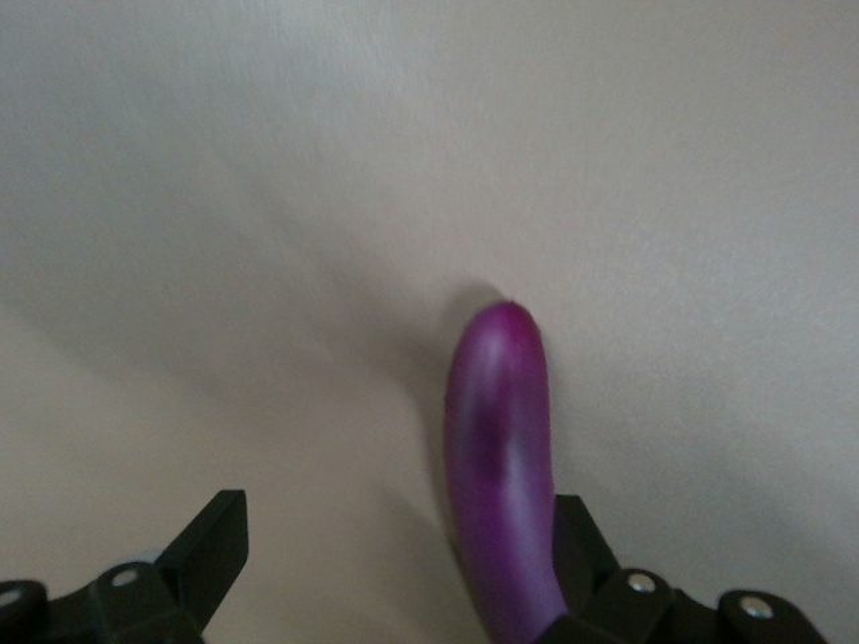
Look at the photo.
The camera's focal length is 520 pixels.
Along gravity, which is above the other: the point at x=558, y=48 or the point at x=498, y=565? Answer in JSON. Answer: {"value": "point at x=498, y=565"}
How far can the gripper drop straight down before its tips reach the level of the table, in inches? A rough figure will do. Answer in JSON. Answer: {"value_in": 2}
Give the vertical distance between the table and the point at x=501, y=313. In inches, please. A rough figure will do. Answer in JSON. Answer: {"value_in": 1}
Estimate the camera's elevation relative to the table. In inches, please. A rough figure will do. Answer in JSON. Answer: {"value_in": 8}
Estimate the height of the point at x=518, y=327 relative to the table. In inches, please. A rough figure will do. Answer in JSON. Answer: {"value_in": 1}
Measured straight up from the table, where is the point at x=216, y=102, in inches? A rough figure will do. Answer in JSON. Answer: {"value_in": 0}
